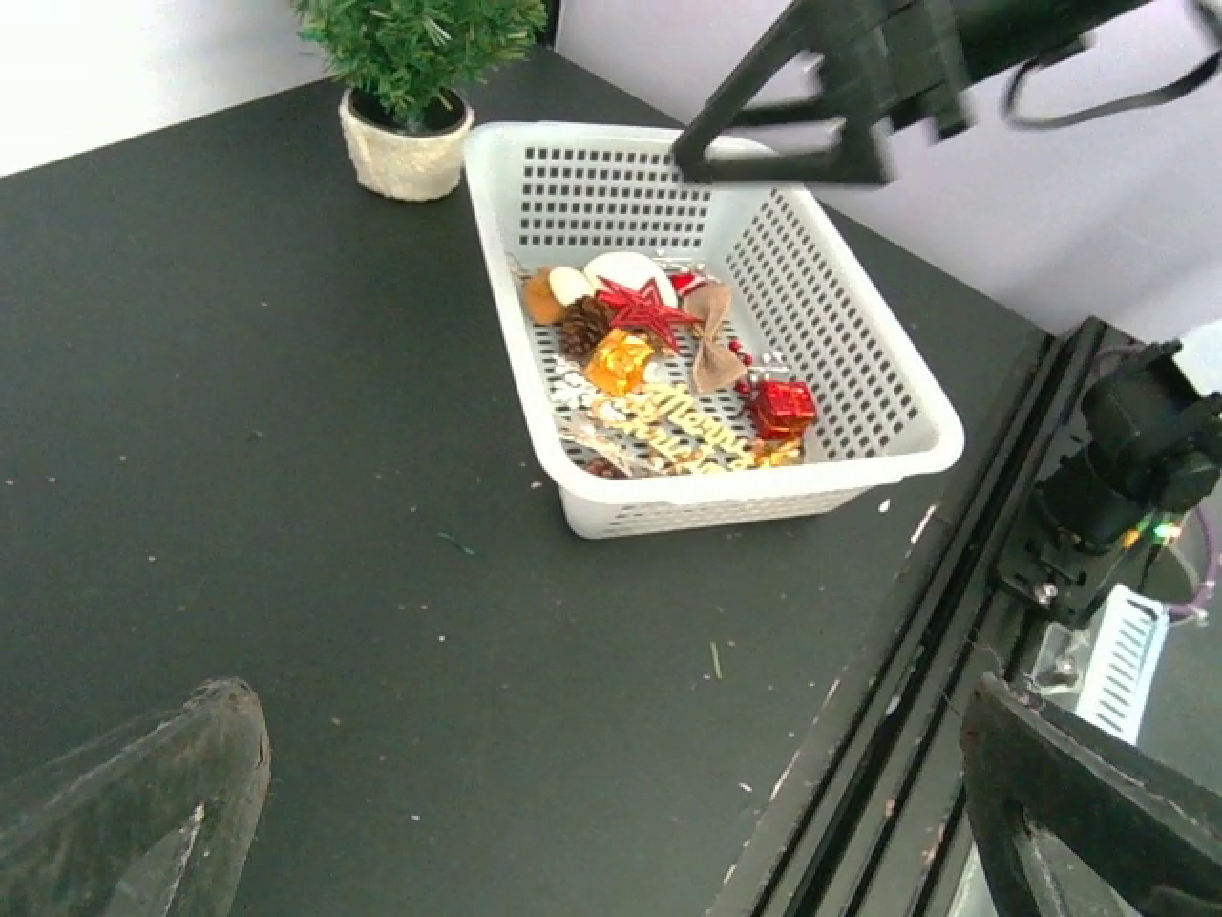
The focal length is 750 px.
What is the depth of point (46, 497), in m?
0.415
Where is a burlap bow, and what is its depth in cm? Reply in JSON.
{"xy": [715, 371], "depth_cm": 57.0}
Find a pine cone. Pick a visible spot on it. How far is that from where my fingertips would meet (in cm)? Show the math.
Where the fingertips would meet: pixel (618, 725), depth ≈ 9.6 cm
Pine cone: pixel (587, 319), depth ≈ 54.7 cm
Forward = object depth - fingertip depth = 54.7 - 9.6 = 45.1 cm
Right of the fingertips ≈ -2.0 cm
Down from the fingertips ≈ -13.9 cm
Straight-line distance = √(forward² + right² + down²) = √(45.1² + (-2.0)² + (-13.9)²) = 47.2 cm
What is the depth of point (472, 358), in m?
0.550
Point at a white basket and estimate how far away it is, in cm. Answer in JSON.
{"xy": [562, 191], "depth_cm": 59.9}
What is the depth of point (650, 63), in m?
0.903
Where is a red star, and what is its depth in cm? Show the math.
Pixel: (638, 306)
Edges: (603, 290), (688, 324)
Size in the image = √((688 - 603)² + (324 - 290)²) = 92 px
True size ≈ 7.4 cm
Depth = focal length · true size / size in the image = 750 · 7.4 / 92 = 60.3 cm
